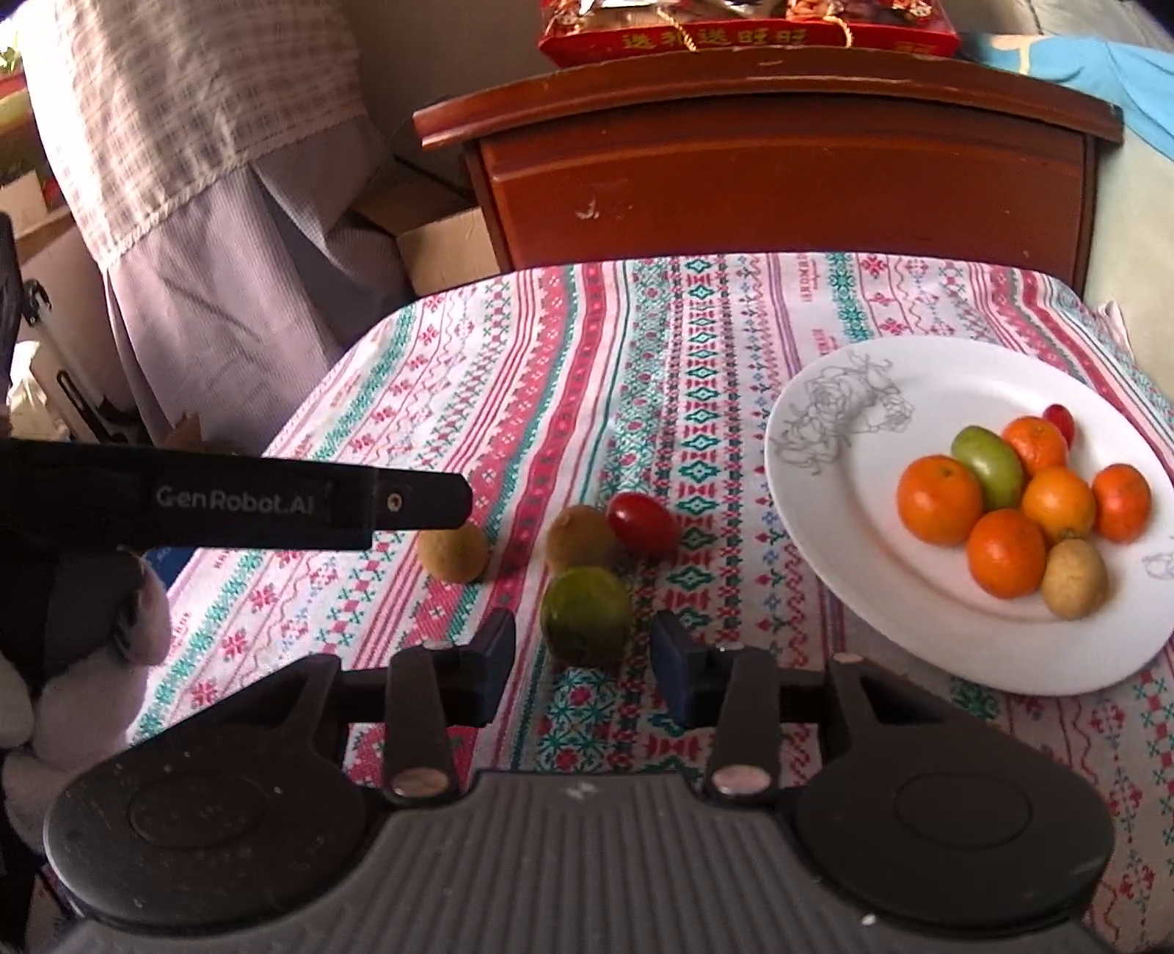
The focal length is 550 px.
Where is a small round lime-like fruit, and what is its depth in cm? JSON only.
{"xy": [585, 601], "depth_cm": 16.5}
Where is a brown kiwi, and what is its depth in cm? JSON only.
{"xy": [580, 538], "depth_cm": 18.5}
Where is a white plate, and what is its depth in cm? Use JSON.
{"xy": [870, 409], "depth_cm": 22.5}
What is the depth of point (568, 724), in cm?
15.8
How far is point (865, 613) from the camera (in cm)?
14.5
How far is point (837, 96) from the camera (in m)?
0.23
